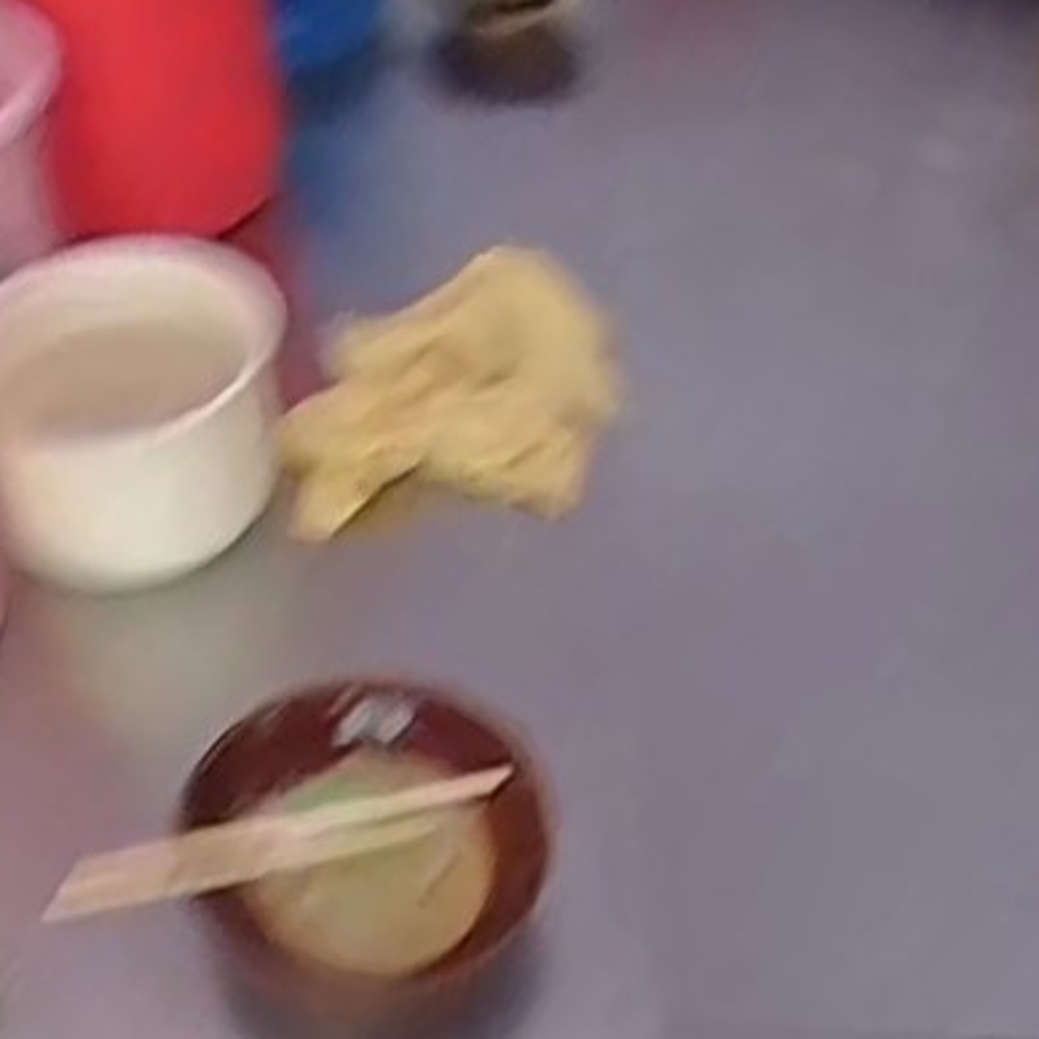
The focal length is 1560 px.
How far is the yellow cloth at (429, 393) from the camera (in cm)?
107.6
